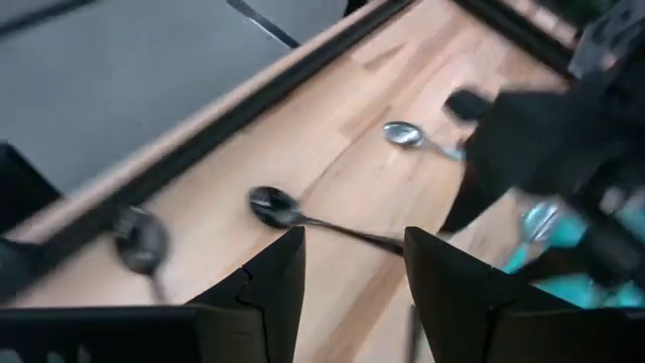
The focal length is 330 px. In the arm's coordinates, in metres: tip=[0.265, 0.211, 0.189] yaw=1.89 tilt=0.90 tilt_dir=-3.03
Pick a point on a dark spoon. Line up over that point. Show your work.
Dark spoon: at (142, 238)
Going straight down, the gripper lands at: (280, 320)
Gap right in the picture: about -0.115 m
Gap up in the picture: about 0.054 m
Picture right, in the arm's axes = (cos(yaw), sin(yaw)) = (cos(1.89), sin(1.89)) = (-0.314, 0.949)
Picture up, in the arm's axes = (-sin(yaw), cos(yaw)) = (-0.949, -0.314)
Move = gap right * picture right + gap up * picture up = -0.115 * (-0.314, 0.949) + 0.054 * (-0.949, -0.314) = (-0.015, -0.126) m
Target = tip + move = (0.265, 0.211) + (-0.015, -0.126) = (0.250, 0.085) m
Distance to move = sqrt((-0.015)^2 + (-0.126)^2) = 0.127 m
Lined up to begin with (within 0.02 m)? 0.127 >= 0.02, so no
